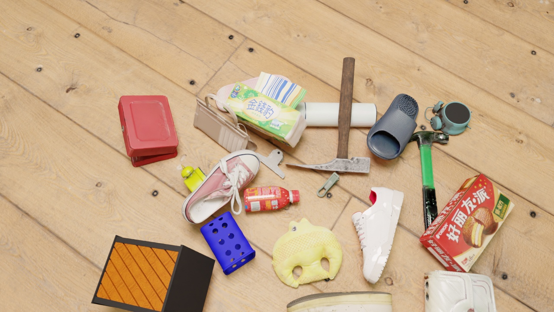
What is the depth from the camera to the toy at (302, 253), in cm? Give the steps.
Edge pixels: (272, 253), (342, 253)
Actual size parallel to the image plane ≈ 16.7 cm
Apparent size = 342 − 272 = 70 px
Focal length ≈ 400 px
Distance = focal length × actual size ÷ apparent size = 400 × 16.7 ÷ 70 = 95.4 cm
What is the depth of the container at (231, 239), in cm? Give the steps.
Edge pixels: (212, 219), (241, 266)
Actual size parallel to the image plane ≈ 12.9 cm
Apparent size = √((241 − 212)² + (266 − 219)²) = 55 px
Distance = focal length × actual size ÷ apparent size = 400 × 12.9 ÷ 55 = 93.8 cm
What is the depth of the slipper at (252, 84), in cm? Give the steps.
Edge pixels: (216, 107), (285, 77)
Actual size parallel to the image plane ≈ 21.0 cm
Apparent size = √((285 − 216)² + (107 − 77)²) = 75 px
Distance = focal length × actual size ÷ apparent size = 400 × 21.0 ÷ 75 = 112.0 cm
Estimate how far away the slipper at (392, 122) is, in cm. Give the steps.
Edge pixels: (416, 101), (374, 155)
Actual size parallel to the image plane ≈ 17.7 cm
Apparent size = √((416 − 374)² + (155 − 101)²) = 68 px
Distance = focal length × actual size ÷ apparent size = 400 × 17.7 ÷ 68 = 104.1 cm
